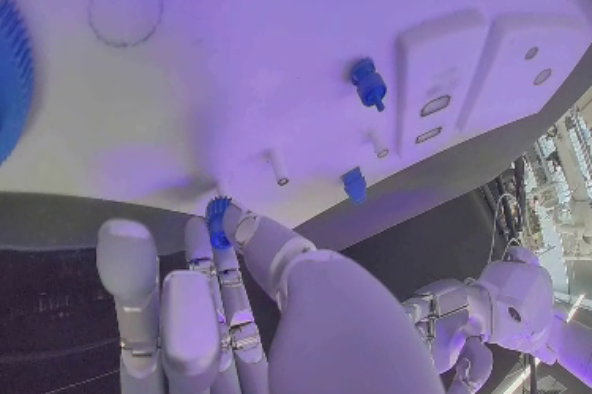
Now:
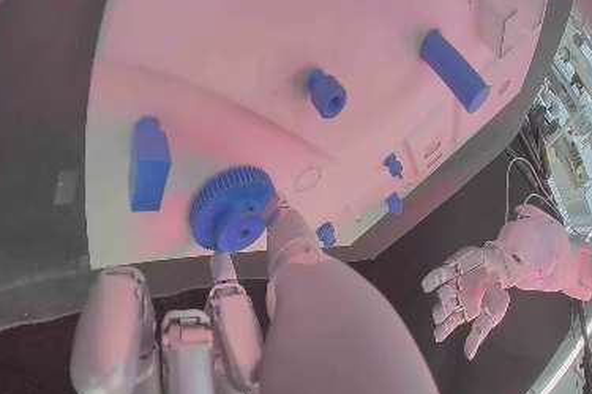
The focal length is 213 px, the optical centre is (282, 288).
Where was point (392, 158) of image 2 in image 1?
[370, 69]
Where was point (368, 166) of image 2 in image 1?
[318, 61]
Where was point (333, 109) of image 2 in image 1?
moved
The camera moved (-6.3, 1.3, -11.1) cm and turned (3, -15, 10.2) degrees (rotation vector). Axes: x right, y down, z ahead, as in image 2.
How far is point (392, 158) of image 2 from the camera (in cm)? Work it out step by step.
Same point in image 1: (370, 69)
Lens distortion: too large to triangulate
Estimated depth ≈ 18.4 cm
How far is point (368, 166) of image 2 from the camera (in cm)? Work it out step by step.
Same point in image 1: (318, 61)
Lens distortion: too large to triangulate
Estimated depth ≈ 18.6 cm
